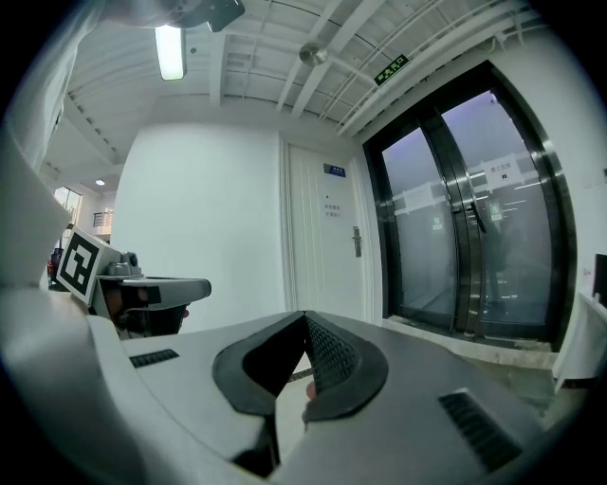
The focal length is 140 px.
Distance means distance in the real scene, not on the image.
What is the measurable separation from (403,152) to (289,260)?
1769 millimetres

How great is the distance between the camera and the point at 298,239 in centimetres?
125.0

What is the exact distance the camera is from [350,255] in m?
1.478

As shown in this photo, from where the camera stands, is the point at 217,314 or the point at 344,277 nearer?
the point at 217,314

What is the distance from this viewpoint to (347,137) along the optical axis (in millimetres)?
1643

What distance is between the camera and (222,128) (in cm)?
99.2

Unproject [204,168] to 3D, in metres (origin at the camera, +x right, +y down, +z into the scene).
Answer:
(-0.797, -0.582, 0.920)

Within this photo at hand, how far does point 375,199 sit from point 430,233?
0.766 m

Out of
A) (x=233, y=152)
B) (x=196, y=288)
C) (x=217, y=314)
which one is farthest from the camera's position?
(x=233, y=152)

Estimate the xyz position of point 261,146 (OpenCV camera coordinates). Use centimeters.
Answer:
(-40.2, -87.0, 113.4)

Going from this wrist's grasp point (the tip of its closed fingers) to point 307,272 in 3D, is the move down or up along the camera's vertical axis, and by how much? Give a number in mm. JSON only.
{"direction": "down", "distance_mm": 221}

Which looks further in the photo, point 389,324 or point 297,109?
point 389,324

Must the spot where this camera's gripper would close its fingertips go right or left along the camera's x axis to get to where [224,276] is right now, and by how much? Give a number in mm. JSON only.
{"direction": "left", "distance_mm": 574}

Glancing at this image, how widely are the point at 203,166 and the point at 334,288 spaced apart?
158.4 cm

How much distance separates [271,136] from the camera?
3.890 ft

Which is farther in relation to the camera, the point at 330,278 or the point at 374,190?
the point at 374,190

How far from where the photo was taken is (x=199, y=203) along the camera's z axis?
895 mm

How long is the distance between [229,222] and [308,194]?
751mm

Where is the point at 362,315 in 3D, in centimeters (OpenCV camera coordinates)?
(66.6, 86.5, 148.9)

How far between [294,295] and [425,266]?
4.457ft

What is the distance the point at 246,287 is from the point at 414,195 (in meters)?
1.855

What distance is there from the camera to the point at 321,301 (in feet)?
4.200

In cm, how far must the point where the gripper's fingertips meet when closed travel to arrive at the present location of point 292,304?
112.8

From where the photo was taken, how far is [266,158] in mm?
1149

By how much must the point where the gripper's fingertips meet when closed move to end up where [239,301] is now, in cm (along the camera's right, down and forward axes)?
(-47.8, 39.0, 84.8)

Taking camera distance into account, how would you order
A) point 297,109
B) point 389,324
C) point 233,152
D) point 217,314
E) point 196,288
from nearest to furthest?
1. point 196,288
2. point 217,314
3. point 233,152
4. point 297,109
5. point 389,324

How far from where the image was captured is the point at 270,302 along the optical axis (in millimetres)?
1054
